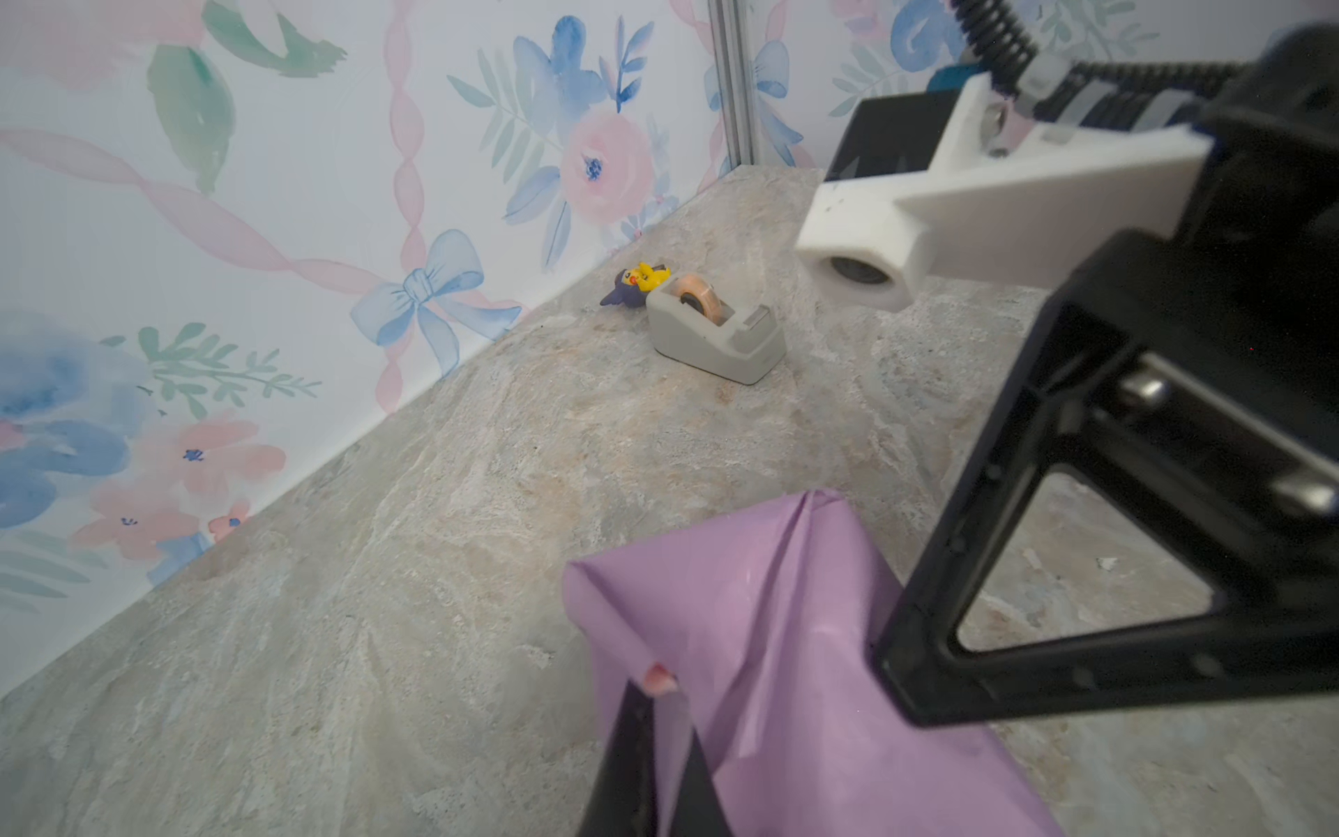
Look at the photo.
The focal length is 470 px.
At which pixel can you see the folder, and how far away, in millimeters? I don't see the folder anywhere in the frame.
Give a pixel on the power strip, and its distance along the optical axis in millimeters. I'd need a view that shows the power strip, and this one doesn't.
